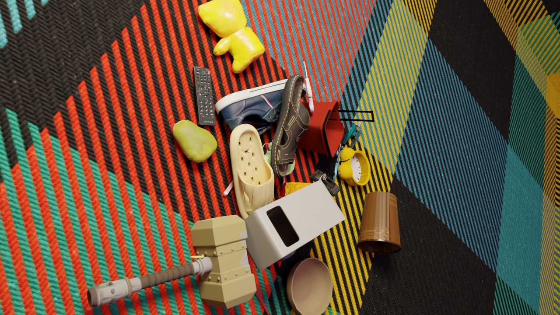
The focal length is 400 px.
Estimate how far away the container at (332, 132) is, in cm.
111.9
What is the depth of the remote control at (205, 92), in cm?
99.0
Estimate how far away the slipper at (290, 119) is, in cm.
102.2
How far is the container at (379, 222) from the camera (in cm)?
127.3
